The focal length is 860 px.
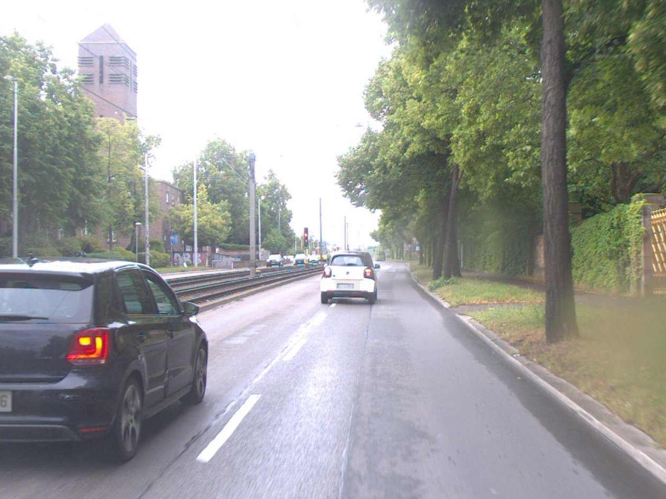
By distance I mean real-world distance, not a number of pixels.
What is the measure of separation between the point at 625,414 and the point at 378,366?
4.55m

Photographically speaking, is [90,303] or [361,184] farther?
[361,184]

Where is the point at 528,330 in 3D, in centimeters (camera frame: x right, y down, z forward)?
(322, 128, 1388)

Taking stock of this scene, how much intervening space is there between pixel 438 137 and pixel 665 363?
83.6 feet

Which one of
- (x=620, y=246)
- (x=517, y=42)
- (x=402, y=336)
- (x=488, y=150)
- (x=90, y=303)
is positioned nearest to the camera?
(x=90, y=303)

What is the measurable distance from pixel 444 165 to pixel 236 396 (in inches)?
1240

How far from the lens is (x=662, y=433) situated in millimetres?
6585

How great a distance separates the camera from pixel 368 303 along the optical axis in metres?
24.8

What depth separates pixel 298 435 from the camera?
7180 millimetres

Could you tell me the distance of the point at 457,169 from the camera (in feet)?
110

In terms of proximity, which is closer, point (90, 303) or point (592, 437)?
point (90, 303)

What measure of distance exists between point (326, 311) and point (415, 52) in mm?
8304

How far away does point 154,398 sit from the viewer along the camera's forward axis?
6991 mm

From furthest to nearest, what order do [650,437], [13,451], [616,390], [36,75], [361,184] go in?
1. [36,75]
2. [361,184]
3. [616,390]
4. [650,437]
5. [13,451]

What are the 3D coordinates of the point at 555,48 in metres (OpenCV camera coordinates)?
(3.16, -2.72, 11.99)

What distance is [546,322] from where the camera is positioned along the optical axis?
14.8 metres

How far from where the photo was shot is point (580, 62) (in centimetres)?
1233

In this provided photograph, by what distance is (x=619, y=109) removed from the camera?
46.0 ft

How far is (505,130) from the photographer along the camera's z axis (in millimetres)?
31039

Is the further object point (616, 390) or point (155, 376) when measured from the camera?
point (616, 390)

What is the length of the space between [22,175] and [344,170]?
2152cm

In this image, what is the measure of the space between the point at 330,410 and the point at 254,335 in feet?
25.7

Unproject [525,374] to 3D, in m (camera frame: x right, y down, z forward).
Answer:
(2.46, 1.53, 10.85)
